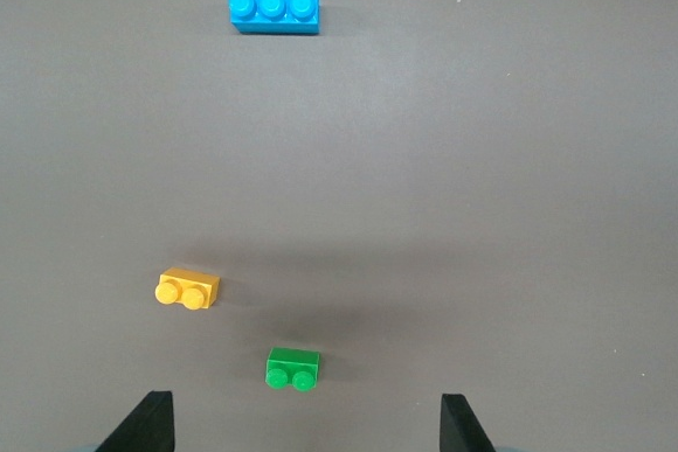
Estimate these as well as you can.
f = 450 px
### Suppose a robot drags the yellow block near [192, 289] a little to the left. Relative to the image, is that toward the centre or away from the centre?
away from the centre

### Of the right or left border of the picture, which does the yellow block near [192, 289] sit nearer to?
left

